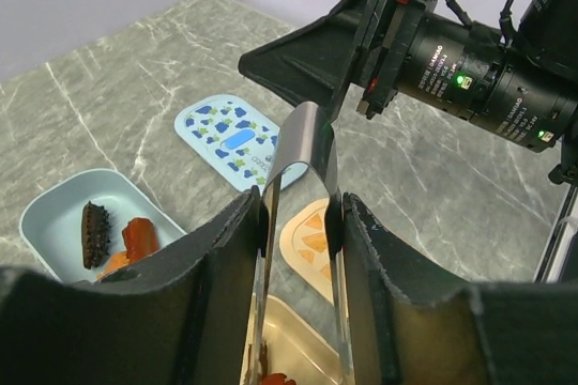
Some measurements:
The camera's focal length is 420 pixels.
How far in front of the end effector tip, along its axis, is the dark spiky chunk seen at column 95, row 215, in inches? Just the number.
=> 5.0
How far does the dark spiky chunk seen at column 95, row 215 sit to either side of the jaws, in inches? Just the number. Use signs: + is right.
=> -8.4
